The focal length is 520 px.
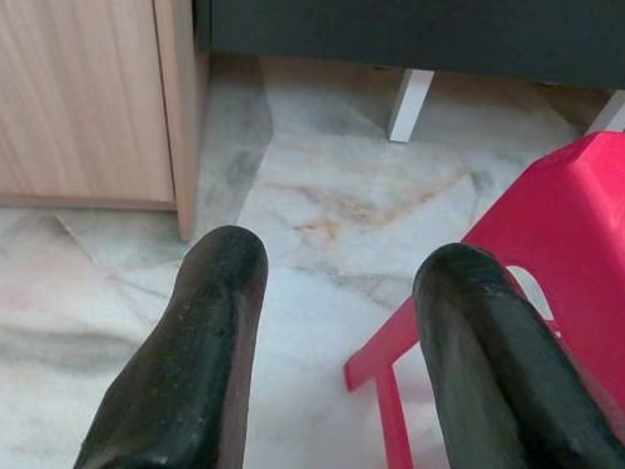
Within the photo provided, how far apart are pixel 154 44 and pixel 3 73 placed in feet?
0.55

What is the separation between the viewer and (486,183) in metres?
0.97

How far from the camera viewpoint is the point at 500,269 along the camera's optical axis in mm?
89

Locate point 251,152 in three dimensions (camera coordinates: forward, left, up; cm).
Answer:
(92.2, 11.0, 14.8)

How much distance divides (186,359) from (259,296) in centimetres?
3.7

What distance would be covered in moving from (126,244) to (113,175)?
13.9 cm

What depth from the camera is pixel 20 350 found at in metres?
0.64

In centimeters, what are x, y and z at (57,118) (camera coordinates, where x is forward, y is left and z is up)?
(58.0, 29.3, 13.4)

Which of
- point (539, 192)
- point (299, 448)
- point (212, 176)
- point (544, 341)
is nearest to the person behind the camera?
point (544, 341)

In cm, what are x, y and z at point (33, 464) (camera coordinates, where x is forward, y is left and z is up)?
(56.6, 31.7, -26.1)

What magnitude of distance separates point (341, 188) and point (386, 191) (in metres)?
0.08

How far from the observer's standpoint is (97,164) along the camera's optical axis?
0.64 metres

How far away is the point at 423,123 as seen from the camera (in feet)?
3.45

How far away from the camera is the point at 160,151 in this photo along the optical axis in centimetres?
63.1

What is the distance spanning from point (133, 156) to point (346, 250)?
355 mm

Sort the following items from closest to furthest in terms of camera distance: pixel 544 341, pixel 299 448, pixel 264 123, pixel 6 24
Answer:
1. pixel 544 341
2. pixel 6 24
3. pixel 299 448
4. pixel 264 123

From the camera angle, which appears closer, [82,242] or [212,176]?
[82,242]

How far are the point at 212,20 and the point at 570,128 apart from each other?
2.695 feet

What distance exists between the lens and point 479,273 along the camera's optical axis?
0.282 feet

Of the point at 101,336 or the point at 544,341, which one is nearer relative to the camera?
the point at 544,341

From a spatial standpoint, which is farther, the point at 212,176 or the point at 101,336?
the point at 212,176

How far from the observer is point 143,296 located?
2.337 feet

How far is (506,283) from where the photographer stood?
0.08m
